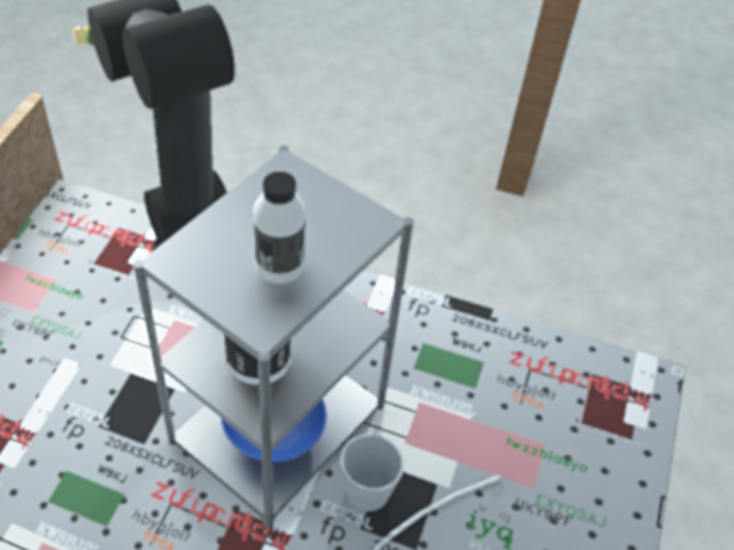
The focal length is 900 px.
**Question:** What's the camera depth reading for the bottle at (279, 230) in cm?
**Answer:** 81.7

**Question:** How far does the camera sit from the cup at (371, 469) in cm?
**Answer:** 114.7

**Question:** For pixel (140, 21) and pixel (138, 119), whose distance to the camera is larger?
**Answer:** pixel (138, 119)

